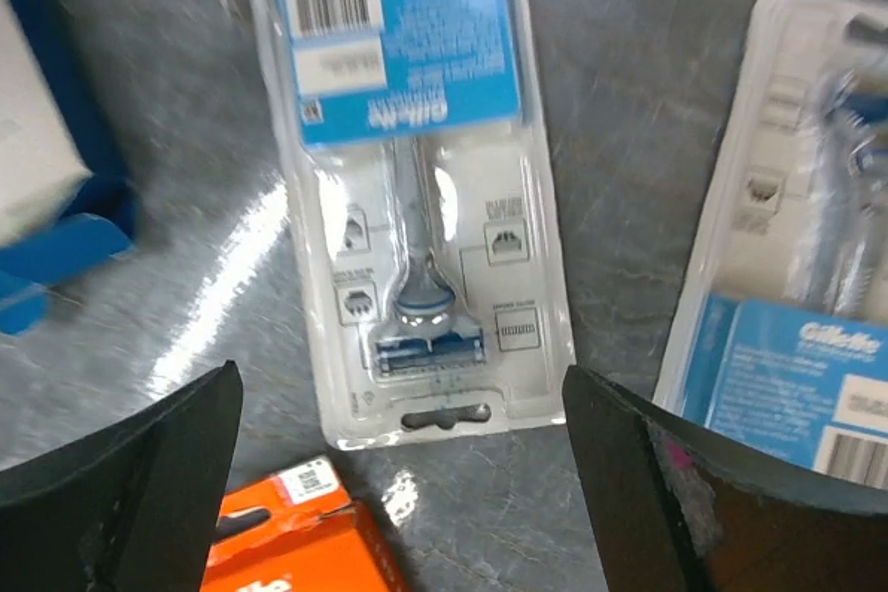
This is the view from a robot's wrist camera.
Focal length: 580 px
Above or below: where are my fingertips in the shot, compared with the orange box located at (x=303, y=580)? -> above
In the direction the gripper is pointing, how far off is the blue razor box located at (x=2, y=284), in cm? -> around 6.4cm
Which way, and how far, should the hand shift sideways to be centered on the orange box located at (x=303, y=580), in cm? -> 3.9cm left
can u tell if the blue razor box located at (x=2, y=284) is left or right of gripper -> left
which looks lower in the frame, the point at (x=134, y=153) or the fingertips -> the fingertips
